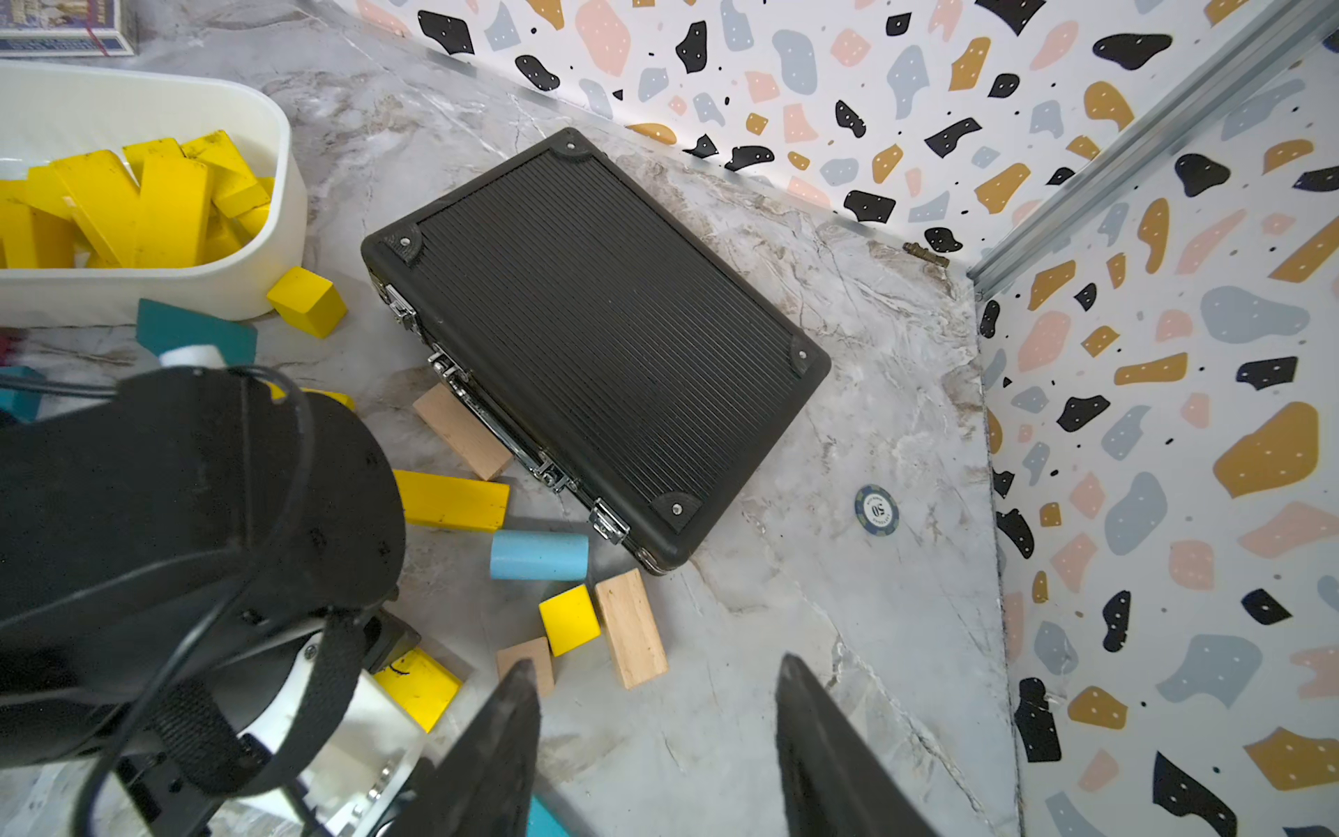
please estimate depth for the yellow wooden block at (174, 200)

Depth: 30.8 cm.

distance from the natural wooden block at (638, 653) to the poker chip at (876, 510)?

Straight line: 23.2 cm.

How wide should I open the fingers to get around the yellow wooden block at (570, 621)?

Roughly 3.0 cm.

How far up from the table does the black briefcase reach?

Its top is 6.5 cm up.

